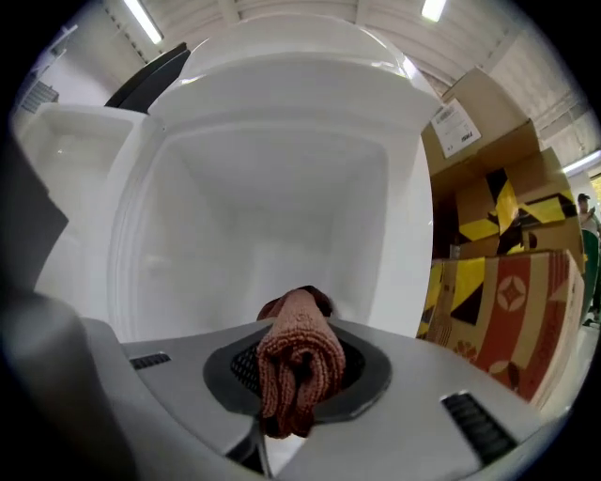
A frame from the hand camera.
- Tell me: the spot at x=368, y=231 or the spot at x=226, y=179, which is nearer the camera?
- the spot at x=368, y=231
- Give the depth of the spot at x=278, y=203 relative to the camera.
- roughly 9.2 inches
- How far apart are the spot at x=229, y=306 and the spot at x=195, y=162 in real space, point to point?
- roughly 9.8 inches
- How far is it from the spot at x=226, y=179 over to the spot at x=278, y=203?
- roughly 3.6 inches
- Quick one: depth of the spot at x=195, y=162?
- roughly 5.6 inches
